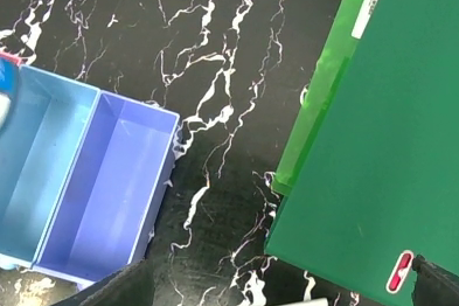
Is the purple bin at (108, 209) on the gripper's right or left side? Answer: left
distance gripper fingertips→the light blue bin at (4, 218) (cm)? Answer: 40.7
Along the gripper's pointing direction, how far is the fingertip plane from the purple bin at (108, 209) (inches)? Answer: 8.6
